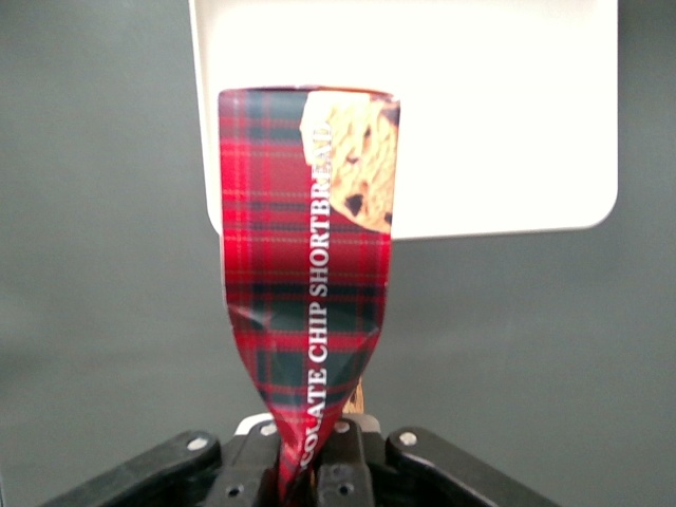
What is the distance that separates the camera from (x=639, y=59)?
0.378 meters

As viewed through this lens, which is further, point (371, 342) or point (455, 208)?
point (455, 208)

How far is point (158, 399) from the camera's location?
15.49 inches

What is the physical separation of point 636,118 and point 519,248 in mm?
162

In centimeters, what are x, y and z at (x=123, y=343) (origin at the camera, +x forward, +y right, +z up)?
(38.8, -20.7, -8.1)

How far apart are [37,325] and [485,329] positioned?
0.426 meters

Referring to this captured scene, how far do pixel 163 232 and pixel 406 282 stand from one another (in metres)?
0.232

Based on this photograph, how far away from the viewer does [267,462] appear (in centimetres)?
9.9

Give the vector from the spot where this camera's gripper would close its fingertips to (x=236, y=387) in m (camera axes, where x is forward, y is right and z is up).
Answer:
(0.232, -0.089, -0.072)

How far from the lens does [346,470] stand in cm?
9.0

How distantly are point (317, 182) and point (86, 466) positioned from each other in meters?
0.457

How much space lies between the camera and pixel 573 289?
39.5 centimetres

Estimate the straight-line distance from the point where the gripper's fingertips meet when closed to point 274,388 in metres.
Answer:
0.080

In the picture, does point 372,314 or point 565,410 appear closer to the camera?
point 372,314

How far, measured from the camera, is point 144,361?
39.0 cm

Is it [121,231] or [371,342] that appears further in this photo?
[121,231]

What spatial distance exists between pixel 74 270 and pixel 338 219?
15.32 inches

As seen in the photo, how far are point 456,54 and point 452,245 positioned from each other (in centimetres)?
17.5

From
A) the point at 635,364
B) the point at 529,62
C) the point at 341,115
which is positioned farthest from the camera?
the point at 635,364

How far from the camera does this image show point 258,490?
8.4cm

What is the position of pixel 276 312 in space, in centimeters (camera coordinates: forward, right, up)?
(8.4, -1.3, -1.1)

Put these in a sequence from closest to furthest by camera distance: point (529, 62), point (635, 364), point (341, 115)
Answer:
point (341, 115) < point (529, 62) < point (635, 364)

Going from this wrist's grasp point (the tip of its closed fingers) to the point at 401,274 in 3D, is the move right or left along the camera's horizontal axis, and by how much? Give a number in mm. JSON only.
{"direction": "right", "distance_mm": 70}

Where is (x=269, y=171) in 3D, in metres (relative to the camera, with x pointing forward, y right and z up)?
(0.079, -0.014, 0.017)

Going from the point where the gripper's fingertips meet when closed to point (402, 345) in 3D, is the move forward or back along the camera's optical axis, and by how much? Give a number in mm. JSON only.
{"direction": "forward", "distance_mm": 233}

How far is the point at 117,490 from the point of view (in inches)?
3.57

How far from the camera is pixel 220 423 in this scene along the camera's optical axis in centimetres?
39.8
